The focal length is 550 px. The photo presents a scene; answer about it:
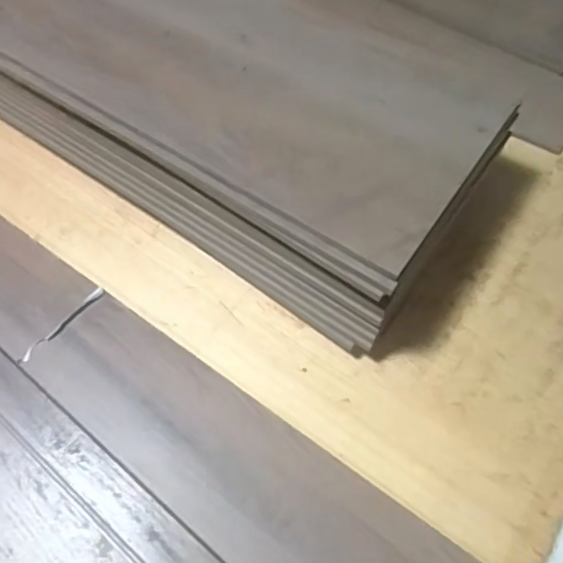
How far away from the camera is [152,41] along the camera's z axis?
537 millimetres

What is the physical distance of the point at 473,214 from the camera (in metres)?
0.585

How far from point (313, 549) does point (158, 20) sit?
20.17 inches

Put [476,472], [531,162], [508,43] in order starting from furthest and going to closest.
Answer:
1. [508,43]
2. [531,162]
3. [476,472]

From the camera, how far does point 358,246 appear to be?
422mm

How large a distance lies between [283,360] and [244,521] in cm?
14.2

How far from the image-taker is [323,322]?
20.25 inches

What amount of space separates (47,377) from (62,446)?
0.071 meters

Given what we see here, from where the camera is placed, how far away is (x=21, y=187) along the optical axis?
604 mm

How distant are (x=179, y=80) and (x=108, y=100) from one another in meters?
0.071

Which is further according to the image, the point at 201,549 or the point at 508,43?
the point at 508,43

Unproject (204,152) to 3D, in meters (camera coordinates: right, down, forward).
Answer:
(-0.066, -0.110, 0.459)

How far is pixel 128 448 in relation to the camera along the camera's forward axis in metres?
0.472

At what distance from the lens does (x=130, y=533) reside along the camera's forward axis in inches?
16.82

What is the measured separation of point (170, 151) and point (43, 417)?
0.847 ft

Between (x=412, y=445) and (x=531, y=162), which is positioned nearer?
(x=412, y=445)

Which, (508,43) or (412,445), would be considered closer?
(412,445)

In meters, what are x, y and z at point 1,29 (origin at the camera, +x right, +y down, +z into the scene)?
(-0.294, -0.264, 0.534)

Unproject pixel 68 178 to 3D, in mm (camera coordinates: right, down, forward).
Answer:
(-252, -121, 618)

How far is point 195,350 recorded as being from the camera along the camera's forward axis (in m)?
0.520

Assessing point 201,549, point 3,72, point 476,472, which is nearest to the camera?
point 201,549

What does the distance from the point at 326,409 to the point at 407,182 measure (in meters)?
0.208

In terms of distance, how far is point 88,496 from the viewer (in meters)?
0.439
